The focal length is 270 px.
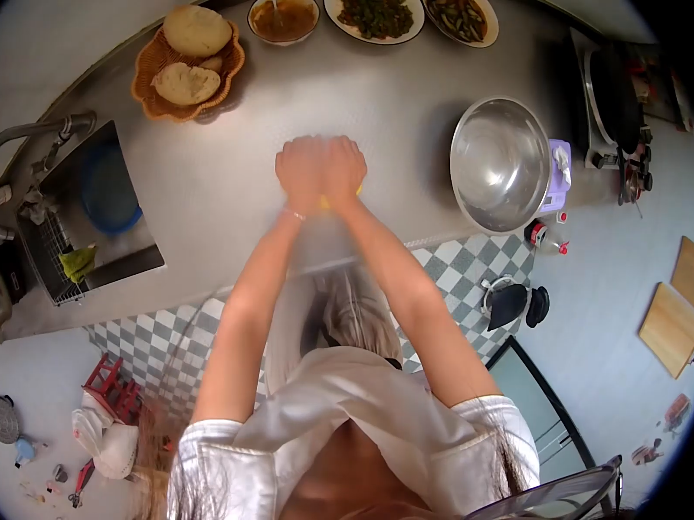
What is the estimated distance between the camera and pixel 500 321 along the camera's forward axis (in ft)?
4.875

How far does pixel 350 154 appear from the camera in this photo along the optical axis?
40.8cm

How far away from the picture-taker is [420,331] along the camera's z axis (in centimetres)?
30.1

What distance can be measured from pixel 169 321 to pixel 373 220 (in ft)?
5.669

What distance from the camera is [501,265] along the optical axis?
1.569 metres

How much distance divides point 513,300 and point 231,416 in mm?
1694

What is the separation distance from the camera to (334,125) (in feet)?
3.632

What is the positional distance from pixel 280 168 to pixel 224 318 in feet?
0.846

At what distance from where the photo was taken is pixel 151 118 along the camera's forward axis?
30.9 centimetres

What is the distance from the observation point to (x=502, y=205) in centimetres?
51.6

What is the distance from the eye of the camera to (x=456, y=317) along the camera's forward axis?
167.3 cm

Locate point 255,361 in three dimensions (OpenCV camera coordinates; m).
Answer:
(-0.107, 0.121, 0.289)

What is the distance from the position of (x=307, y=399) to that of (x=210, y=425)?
10.5 centimetres

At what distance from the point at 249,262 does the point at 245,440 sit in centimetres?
23.2

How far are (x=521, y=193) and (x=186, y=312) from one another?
69.57 inches

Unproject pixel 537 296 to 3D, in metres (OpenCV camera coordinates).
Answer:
(1.169, 0.216, 1.312)

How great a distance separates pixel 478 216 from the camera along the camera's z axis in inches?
19.56

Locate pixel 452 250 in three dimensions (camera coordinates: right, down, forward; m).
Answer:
(0.607, -0.052, 1.458)
